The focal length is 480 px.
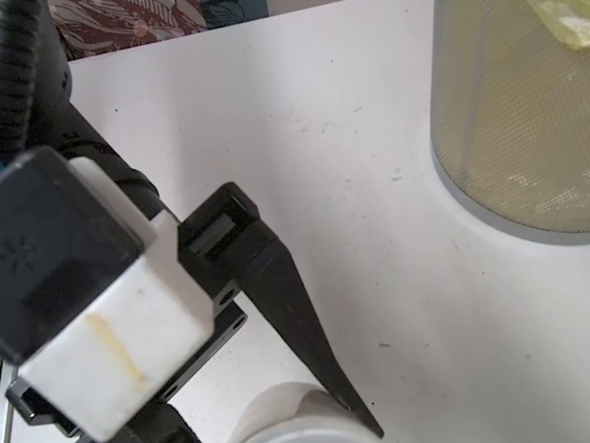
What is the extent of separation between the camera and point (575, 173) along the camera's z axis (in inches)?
13.40

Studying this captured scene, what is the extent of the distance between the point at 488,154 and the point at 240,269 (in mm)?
263

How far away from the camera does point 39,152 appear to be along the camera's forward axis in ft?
0.298

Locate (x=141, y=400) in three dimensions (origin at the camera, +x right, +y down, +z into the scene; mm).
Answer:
(-29, 33, 94)

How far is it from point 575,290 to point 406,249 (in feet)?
0.450

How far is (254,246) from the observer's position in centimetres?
17.1

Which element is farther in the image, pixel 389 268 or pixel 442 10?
pixel 389 268

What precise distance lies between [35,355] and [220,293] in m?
0.082

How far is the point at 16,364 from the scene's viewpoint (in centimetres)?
8.9

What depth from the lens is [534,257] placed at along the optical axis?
0.387 metres

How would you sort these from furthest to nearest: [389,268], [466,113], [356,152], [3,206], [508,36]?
1. [356,152]
2. [389,268]
3. [466,113]
4. [508,36]
5. [3,206]

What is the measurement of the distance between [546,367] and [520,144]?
0.152 m

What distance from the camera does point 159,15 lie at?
690 mm

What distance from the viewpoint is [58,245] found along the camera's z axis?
0.090m

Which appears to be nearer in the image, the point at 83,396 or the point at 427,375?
the point at 83,396

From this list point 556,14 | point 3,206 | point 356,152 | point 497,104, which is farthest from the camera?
point 356,152

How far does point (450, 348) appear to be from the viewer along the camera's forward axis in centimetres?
35.2

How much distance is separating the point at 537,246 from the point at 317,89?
27.7cm

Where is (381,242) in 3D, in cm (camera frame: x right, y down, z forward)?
(7.7, 1.9, 41.7)

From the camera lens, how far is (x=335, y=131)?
503 mm

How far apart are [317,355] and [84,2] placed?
0.635 meters

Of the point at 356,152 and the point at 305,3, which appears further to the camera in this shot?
the point at 305,3

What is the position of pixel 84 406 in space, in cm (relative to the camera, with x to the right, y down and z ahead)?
(-3.9, 3.3, 9.1)
